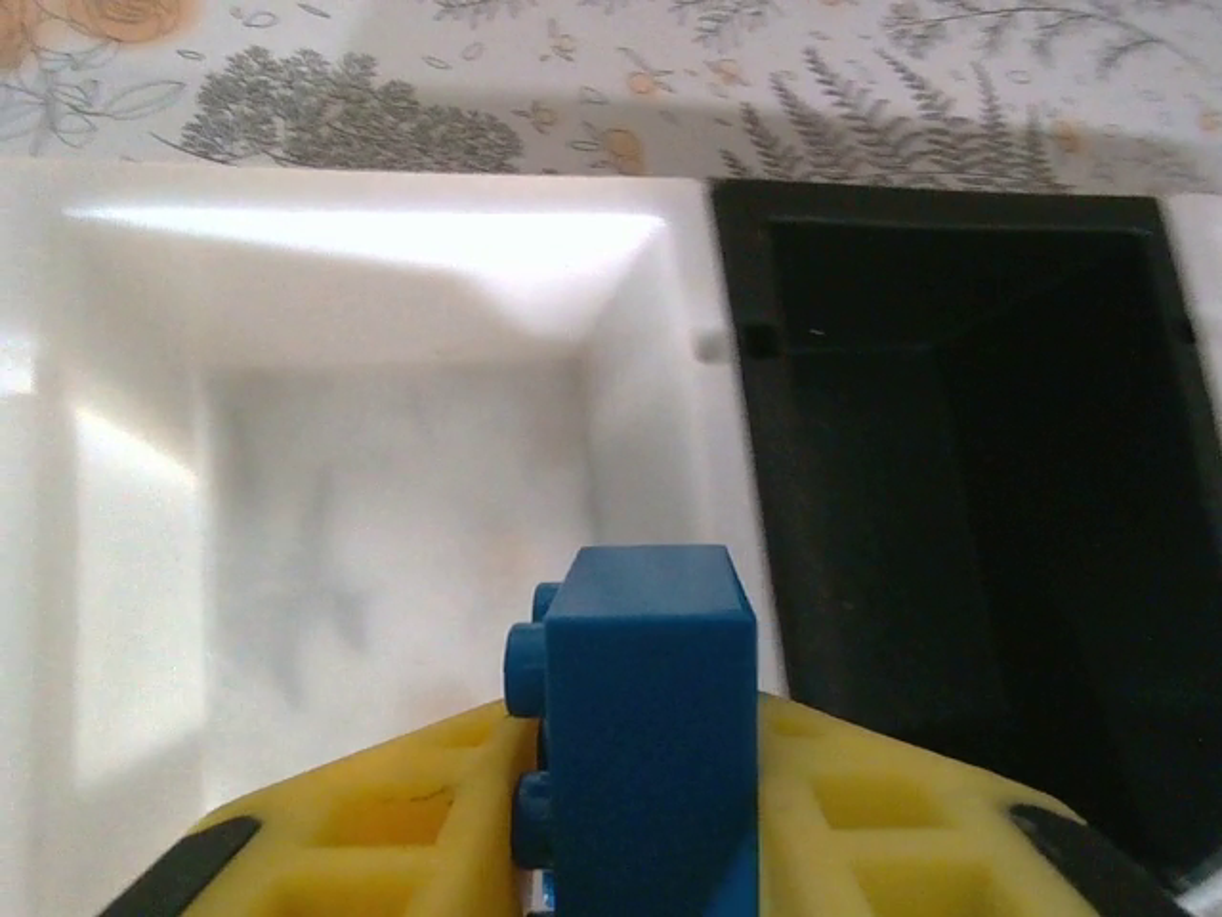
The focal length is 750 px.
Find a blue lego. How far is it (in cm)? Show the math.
Position in the image: (634, 654)
Edge pixels: (543, 731), (755, 731)
Apparent size = 755 - 543 = 212 px
Physical size ~ 2.0 cm
Depth = focal length * physical size / apparent size = 750 * 2.0 / 212 = 7.1 cm
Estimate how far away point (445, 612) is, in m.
0.191
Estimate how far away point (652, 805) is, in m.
0.071
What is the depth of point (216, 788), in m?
0.170
